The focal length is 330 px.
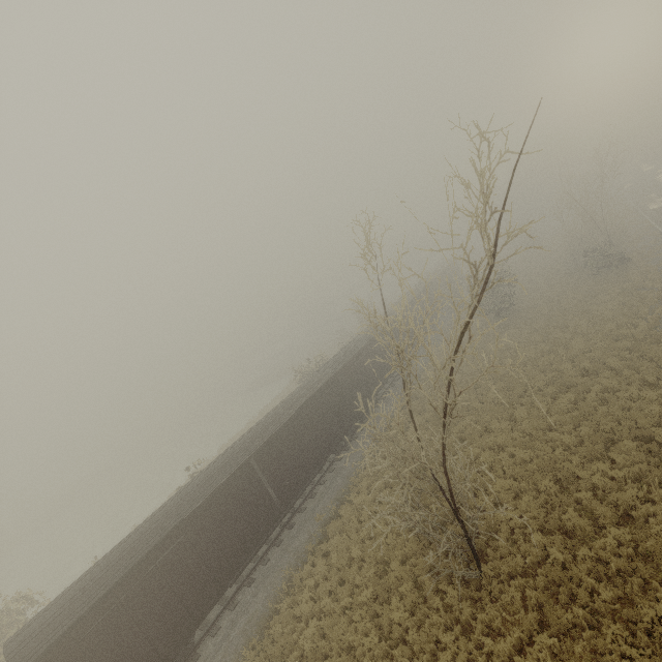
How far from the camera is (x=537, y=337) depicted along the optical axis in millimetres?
23891

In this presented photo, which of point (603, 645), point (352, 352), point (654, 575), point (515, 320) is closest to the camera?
point (603, 645)

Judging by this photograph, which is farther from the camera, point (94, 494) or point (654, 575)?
point (94, 494)

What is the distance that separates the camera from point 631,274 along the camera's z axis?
26.2 meters

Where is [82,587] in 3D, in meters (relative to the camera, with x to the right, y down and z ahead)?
(-8.89, 9.15, 11.83)

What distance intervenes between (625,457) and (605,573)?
4.48 metres

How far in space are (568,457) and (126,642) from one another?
57.1 ft

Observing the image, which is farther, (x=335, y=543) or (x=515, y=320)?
(x=515, y=320)

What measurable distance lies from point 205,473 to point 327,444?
719 centimetres

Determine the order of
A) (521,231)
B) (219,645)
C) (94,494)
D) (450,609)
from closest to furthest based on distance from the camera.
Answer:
(521,231)
(450,609)
(219,645)
(94,494)

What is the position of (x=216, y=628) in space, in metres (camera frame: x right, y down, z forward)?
(-4.74, 12.33, 13.72)

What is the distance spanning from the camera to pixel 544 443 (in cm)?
1446

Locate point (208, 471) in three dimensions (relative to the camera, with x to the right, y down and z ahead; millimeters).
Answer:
(-6093, 6967, 16453)

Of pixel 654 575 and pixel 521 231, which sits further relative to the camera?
pixel 654 575

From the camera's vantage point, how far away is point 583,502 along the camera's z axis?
11289 mm

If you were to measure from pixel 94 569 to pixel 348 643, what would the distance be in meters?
9.84

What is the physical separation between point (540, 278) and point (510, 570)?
3474 centimetres

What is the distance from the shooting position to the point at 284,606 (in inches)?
527

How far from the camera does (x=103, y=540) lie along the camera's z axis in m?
33.0

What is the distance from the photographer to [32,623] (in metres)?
11.2
